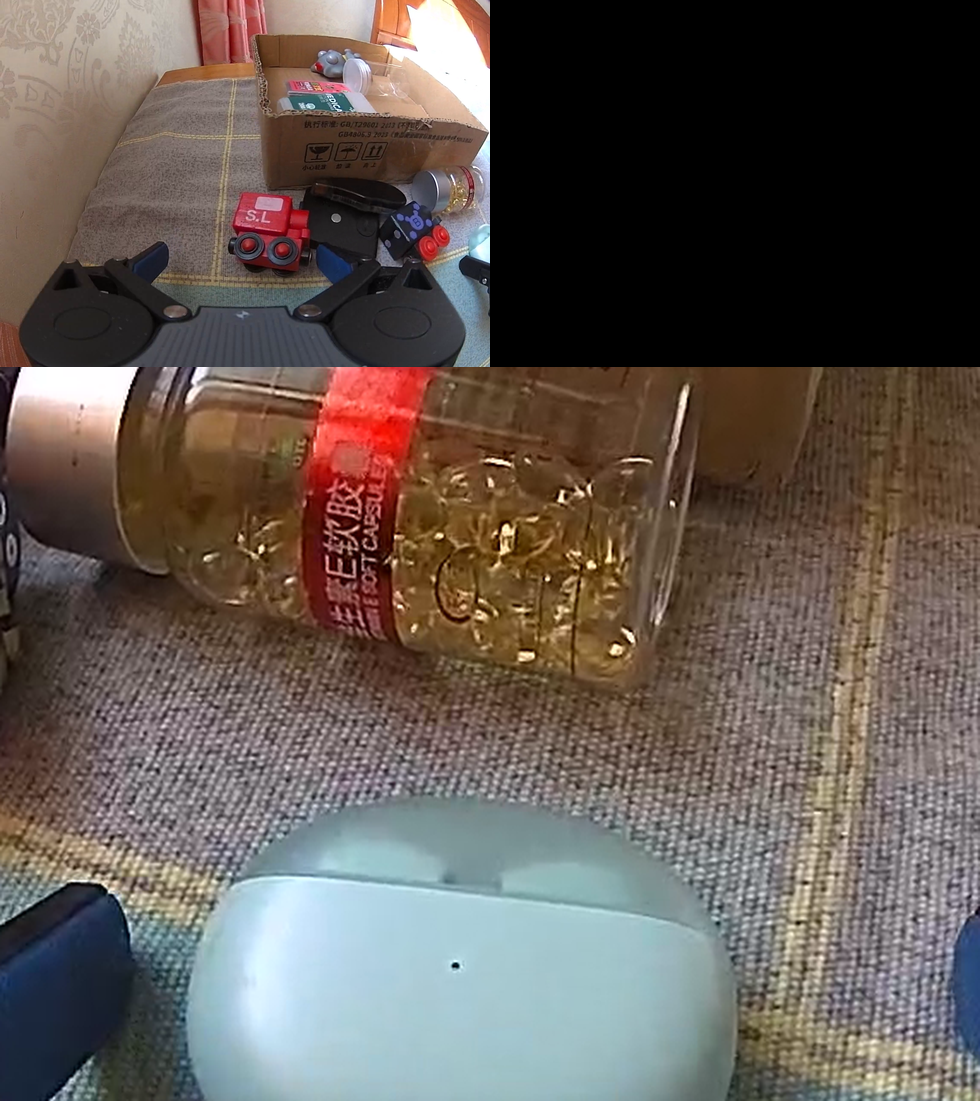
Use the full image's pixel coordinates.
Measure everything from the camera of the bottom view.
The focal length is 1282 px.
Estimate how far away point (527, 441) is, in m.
0.154
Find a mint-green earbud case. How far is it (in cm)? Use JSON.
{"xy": [457, 1020], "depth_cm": 12.4}
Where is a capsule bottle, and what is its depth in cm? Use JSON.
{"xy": [383, 484], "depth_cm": 15.4}
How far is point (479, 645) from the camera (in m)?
0.166
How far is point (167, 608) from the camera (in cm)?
18.9
